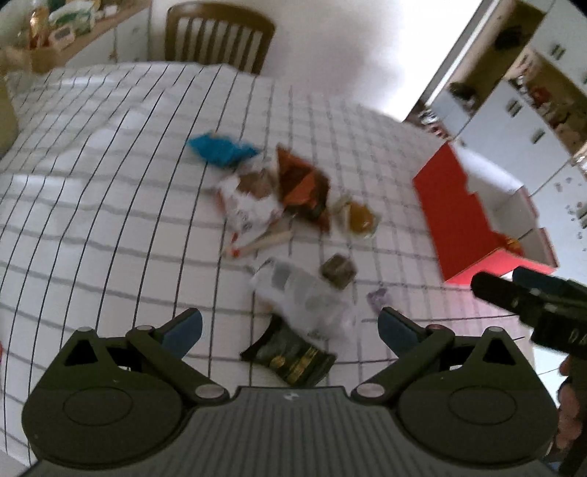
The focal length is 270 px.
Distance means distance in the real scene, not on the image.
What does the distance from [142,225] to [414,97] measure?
1342mm

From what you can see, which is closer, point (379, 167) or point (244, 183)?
point (244, 183)

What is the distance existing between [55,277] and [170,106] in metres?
0.309

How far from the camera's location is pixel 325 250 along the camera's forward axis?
322 millimetres

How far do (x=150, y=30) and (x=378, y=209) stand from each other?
1138mm

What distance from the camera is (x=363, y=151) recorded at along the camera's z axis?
44.8cm

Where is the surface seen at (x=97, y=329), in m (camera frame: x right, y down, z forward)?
(-0.181, 0.080, 0.202)

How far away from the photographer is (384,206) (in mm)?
393

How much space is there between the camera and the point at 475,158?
0.395m

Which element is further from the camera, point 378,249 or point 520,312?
point 378,249

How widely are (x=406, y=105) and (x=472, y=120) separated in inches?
56.03

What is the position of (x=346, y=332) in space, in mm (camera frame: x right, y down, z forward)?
(53, 82, 246)

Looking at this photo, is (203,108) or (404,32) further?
(404,32)

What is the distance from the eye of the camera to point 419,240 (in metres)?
0.380

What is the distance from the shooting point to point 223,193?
287 millimetres

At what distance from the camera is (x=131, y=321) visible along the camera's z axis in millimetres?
218

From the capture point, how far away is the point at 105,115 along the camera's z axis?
32.8 centimetres

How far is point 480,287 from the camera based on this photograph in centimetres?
14.6

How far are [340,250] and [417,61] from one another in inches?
45.23

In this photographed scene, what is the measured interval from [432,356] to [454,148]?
0.433m

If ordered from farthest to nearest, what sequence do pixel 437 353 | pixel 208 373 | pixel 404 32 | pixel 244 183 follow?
pixel 404 32 → pixel 244 183 → pixel 208 373 → pixel 437 353

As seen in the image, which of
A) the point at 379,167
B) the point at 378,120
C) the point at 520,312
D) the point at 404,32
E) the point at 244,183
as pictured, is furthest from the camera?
the point at 404,32

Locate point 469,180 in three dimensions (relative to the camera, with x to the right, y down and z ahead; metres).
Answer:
(0.348, -0.125, 0.443)
